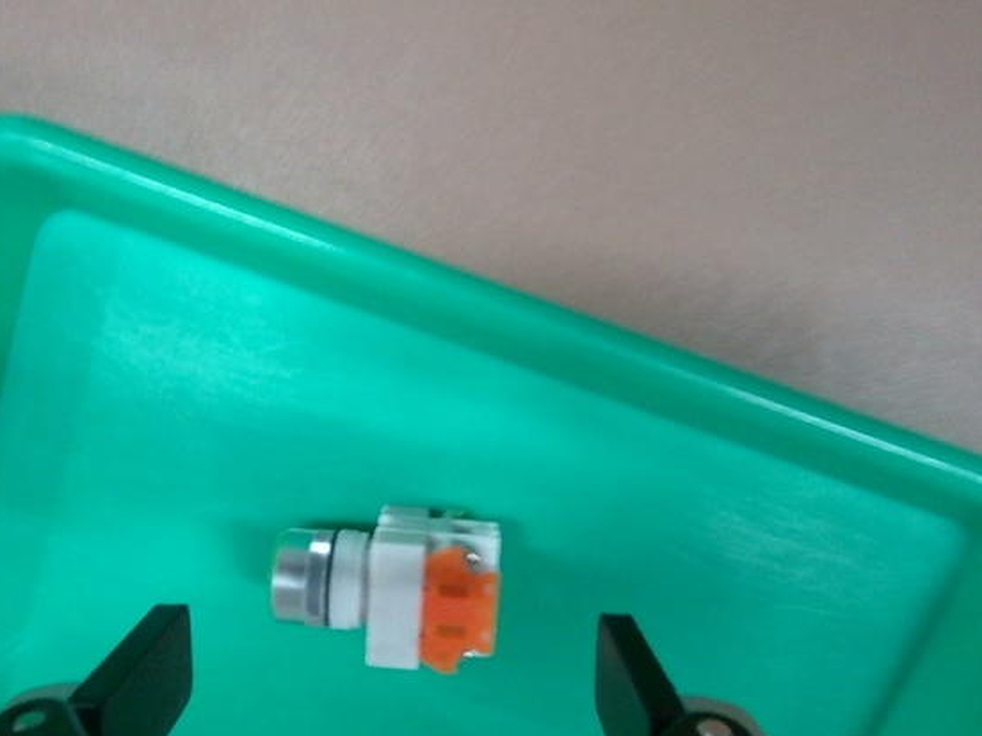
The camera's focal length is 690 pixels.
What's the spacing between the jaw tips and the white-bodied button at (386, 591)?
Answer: Around 2.1 cm.
